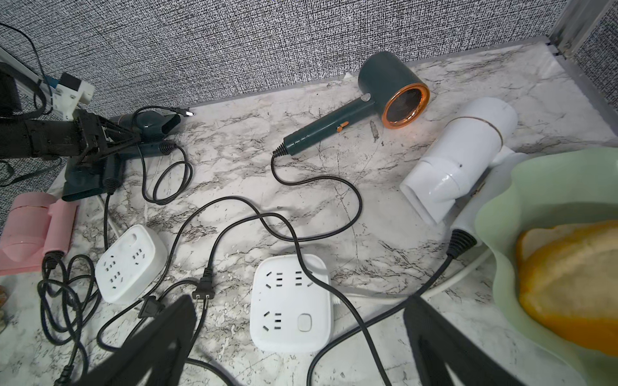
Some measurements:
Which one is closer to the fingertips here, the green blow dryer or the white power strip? The white power strip.
